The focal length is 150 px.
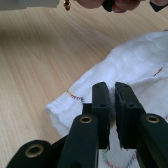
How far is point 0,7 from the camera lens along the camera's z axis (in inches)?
8.73

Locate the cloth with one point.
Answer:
(145, 59)

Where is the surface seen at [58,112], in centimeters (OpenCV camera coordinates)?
(-3.0, 3.4, 18.3)

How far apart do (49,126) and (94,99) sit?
11.1cm

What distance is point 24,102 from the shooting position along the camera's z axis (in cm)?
19.2

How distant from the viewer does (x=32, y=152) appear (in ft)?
0.188

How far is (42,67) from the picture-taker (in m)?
0.224

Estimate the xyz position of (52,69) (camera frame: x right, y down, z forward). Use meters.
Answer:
(-0.045, -0.021, 0.223)

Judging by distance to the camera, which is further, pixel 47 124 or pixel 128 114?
pixel 47 124

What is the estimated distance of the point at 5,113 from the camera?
0.600ft

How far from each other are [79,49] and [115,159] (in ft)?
0.558

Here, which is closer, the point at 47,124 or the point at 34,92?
the point at 47,124

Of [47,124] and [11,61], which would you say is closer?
[47,124]

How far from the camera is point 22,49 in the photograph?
243 mm

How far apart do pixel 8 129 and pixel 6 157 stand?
0.094 ft

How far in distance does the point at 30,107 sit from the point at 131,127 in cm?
14.4

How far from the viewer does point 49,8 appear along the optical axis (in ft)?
1.019

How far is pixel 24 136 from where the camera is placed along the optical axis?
0.170m
